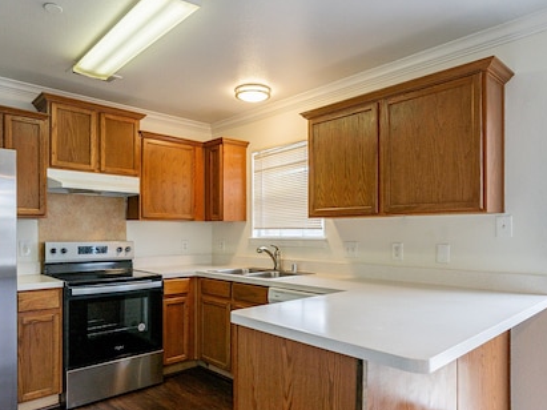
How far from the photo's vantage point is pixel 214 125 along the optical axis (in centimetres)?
462

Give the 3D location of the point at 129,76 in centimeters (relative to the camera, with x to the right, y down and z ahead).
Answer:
(-113, -99, 316)

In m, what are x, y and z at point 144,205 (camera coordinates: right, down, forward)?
(-1.21, 0.01, 3.71)

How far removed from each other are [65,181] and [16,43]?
3.25 feet

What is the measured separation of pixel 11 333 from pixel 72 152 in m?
1.47

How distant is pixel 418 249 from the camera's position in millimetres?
2847

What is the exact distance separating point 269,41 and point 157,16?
730 mm

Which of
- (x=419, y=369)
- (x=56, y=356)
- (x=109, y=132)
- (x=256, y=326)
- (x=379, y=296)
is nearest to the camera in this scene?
(x=419, y=369)

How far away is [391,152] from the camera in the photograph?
2.62 metres

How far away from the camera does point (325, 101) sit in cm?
347

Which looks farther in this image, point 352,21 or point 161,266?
point 161,266

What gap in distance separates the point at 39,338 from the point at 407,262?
105 inches

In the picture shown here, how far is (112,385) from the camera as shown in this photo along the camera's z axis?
295 centimetres

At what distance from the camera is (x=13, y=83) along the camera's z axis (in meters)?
3.22

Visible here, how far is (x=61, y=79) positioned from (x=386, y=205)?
2.68m

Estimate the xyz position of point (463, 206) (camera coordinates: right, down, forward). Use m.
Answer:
(1.06, 0.02, 2.30)

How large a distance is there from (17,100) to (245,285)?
2407 millimetres

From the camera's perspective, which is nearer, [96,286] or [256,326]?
[256,326]

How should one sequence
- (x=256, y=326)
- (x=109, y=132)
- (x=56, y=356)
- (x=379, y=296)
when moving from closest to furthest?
(x=256, y=326), (x=379, y=296), (x=56, y=356), (x=109, y=132)

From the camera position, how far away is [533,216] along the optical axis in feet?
7.71

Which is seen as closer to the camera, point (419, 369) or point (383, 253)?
point (419, 369)

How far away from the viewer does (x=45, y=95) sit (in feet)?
10.1

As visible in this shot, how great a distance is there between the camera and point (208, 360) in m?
3.49
